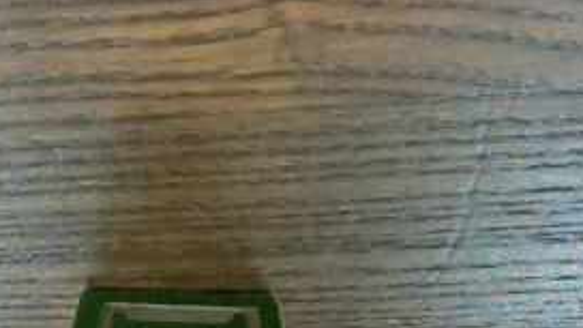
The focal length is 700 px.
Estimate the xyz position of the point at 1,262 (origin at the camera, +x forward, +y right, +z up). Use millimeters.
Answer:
(98, -43, -15)

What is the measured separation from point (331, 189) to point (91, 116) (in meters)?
0.035

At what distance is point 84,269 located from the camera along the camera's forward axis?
10.1 centimetres

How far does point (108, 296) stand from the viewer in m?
0.100

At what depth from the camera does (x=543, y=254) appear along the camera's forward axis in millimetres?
108

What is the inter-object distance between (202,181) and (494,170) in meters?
0.040

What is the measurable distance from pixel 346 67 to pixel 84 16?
0.034 meters

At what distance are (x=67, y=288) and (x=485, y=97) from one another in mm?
65

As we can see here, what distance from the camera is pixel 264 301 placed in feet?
0.336

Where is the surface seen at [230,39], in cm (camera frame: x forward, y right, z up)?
(8.8, -0.8, 1.6)

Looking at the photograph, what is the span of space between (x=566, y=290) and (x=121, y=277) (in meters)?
0.067

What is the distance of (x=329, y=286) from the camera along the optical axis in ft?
0.351

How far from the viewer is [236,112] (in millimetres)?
92

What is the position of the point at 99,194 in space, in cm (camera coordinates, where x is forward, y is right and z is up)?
(9.5, -2.7, -0.4)

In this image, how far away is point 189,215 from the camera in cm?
9.9

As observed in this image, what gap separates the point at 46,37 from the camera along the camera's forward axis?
84 millimetres

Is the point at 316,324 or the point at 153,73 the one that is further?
the point at 316,324

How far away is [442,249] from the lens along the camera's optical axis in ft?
0.348

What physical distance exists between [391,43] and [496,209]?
3.0cm
